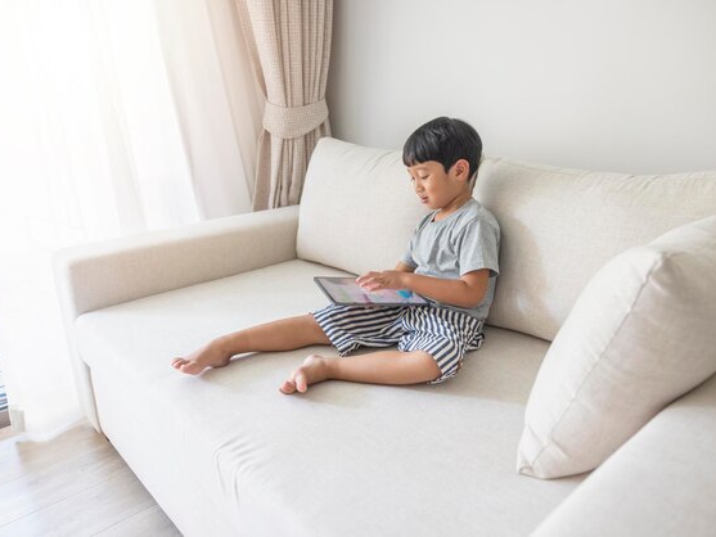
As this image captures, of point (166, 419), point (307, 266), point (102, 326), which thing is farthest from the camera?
point (307, 266)

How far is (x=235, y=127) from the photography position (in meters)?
2.42

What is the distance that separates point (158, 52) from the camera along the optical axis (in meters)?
2.16

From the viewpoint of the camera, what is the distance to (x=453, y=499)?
90 centimetres

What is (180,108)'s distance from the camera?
2.27m

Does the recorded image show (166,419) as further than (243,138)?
No

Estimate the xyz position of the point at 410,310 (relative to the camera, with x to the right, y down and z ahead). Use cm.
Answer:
(13, 10, 149)

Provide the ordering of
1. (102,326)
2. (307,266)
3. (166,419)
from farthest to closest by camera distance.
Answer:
1. (307,266)
2. (102,326)
3. (166,419)

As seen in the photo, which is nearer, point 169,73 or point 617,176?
point 617,176

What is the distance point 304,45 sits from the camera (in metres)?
2.31

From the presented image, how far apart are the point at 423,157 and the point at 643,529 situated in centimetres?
103

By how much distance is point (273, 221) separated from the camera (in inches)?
84.0

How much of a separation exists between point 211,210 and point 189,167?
185 millimetres

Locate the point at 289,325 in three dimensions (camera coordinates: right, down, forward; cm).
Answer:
(-17, 14, 148)

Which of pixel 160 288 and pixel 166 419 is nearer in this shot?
pixel 166 419

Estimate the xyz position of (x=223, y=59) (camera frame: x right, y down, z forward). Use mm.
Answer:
(-527, -817, 2347)

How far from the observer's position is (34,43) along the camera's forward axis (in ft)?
6.12

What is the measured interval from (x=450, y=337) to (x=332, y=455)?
1.38 feet

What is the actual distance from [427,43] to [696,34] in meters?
0.86

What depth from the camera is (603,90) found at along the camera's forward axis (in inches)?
63.1

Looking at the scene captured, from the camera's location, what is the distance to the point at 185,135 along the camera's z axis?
2291mm

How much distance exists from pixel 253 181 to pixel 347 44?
67cm

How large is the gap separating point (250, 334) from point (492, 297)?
597 mm
